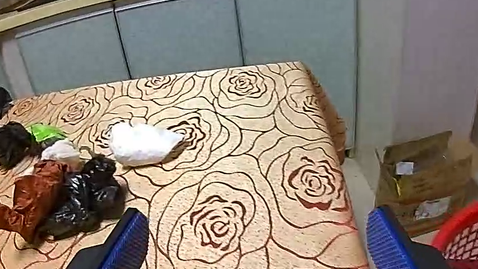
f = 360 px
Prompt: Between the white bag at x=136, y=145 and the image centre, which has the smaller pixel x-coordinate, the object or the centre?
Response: the object

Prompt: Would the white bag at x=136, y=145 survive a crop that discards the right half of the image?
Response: yes

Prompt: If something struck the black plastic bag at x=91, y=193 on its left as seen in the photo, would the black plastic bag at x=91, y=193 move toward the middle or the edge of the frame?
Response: the middle

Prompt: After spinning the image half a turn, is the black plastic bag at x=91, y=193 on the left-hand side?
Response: no

